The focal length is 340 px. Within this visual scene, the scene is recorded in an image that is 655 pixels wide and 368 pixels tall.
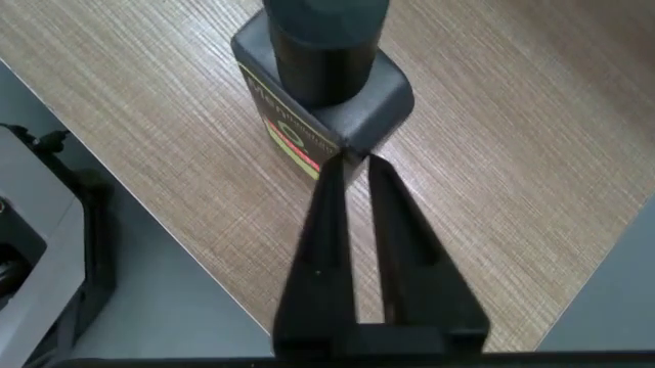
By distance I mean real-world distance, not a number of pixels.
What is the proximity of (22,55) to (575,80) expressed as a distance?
367 mm

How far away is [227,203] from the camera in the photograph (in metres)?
0.205

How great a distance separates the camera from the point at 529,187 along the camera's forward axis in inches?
8.85

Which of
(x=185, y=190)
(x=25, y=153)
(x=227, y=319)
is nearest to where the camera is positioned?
(x=185, y=190)

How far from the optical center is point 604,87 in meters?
0.238

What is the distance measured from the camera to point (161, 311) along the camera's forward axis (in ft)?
2.813

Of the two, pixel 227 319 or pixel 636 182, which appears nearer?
pixel 636 182

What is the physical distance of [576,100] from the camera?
0.771 feet

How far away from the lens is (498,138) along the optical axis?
0.226 m

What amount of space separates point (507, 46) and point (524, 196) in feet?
0.349

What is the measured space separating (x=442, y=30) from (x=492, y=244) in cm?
15.0

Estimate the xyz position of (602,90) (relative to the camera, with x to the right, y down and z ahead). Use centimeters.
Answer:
(19.7, -6.6, 23.8)

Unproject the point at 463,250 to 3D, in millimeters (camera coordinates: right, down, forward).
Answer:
(88, 45, 216)

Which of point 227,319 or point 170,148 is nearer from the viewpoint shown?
point 170,148

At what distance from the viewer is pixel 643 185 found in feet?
0.767

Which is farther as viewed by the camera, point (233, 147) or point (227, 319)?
point (227, 319)

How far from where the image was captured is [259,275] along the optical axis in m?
0.202

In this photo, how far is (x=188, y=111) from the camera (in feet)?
0.687

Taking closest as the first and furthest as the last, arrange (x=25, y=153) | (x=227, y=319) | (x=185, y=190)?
(x=185, y=190) → (x=25, y=153) → (x=227, y=319)

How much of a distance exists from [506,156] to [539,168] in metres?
0.025

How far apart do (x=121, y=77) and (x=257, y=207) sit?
11.9 centimetres

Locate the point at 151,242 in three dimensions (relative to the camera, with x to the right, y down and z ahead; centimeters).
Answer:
(-46.5, 16.2, 87.4)

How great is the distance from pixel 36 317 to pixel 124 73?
0.710 metres
